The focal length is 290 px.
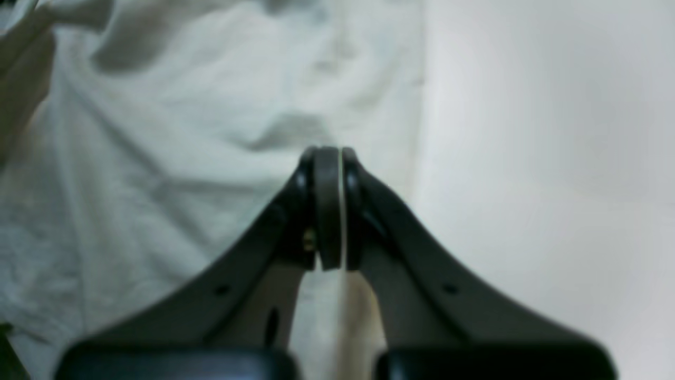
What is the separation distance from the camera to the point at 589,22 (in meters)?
0.151

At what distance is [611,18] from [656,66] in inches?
1.31

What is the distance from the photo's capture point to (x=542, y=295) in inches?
5.39

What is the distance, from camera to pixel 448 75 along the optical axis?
16.5cm

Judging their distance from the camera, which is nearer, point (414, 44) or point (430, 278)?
point (430, 278)

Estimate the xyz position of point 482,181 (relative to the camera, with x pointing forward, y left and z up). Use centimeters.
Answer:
(15.1, -7.5, 0.5)

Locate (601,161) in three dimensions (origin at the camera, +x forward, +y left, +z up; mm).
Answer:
(142, -130, 14)

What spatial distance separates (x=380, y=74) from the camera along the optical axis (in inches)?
7.03

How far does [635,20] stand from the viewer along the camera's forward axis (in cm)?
14.7

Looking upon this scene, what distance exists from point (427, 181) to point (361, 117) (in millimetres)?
56

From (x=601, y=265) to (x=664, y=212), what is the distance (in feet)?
0.126

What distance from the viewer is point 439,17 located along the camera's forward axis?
0.169 metres

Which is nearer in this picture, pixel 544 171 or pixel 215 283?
pixel 215 283

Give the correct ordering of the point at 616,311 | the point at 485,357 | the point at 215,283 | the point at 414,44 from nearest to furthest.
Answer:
the point at 485,357 → the point at 215,283 → the point at 616,311 → the point at 414,44

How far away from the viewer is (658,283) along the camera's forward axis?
12.9 centimetres

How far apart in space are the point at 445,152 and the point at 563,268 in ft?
0.259

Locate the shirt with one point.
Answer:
(158, 158)

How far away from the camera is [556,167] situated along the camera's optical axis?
146mm
